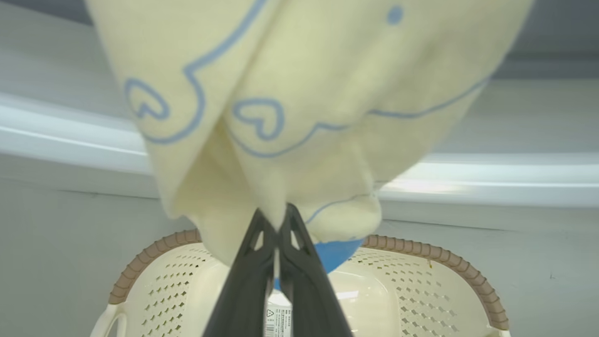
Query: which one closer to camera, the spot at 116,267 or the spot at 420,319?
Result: the spot at 420,319
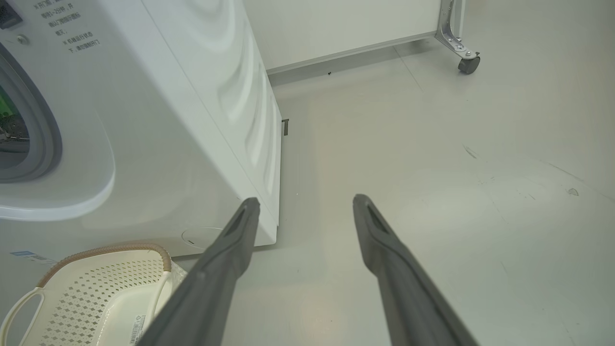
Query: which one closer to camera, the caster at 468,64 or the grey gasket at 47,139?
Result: the grey gasket
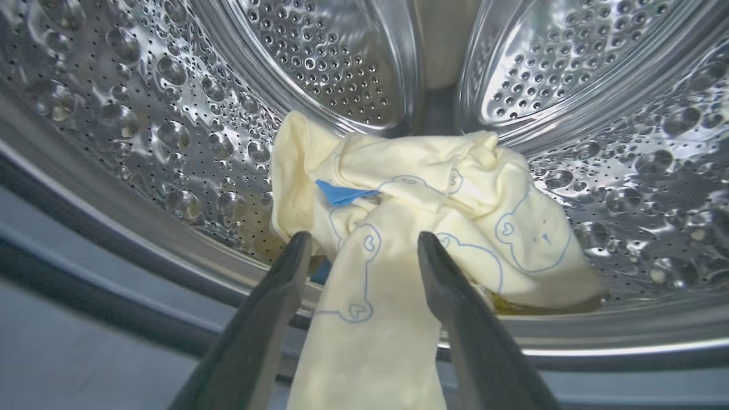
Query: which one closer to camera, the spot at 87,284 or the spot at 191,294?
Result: the spot at 87,284
